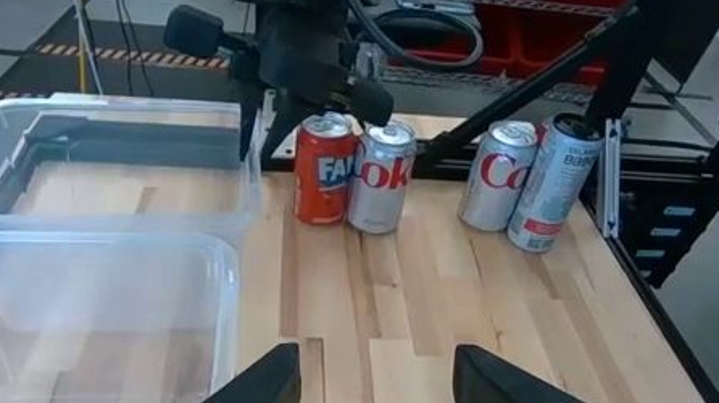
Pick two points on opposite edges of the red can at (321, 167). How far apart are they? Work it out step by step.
Actual size ≈ 6.1 cm
Endpoints: (296, 166), (351, 170)
Size in the image = √((351 - 296)² + (170 - 166)²) = 55 px
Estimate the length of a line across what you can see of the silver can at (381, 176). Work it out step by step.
Actual size ≈ 6.0 cm
Endpoints: (354, 173), (409, 181)
Size in the image = √((409 - 354)² + (181 - 173)²) = 56 px
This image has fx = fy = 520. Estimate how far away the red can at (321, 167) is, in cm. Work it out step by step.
Depth = focal length × actual size / size in the image = 520 × 6.1 / 55 = 57.7 cm
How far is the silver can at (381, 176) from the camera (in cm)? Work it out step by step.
Depth = focal length × actual size / size in the image = 520 × 6.0 / 56 = 55.7 cm
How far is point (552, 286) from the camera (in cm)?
58.8
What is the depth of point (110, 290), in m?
0.431
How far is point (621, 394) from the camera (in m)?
0.490
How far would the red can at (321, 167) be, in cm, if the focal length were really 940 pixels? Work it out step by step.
Depth = focal length × actual size / size in the image = 940 × 6.1 / 55 = 104.3 cm
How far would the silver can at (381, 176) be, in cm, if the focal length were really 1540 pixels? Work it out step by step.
Depth = focal length × actual size / size in the image = 1540 × 6.0 / 56 = 165.0 cm
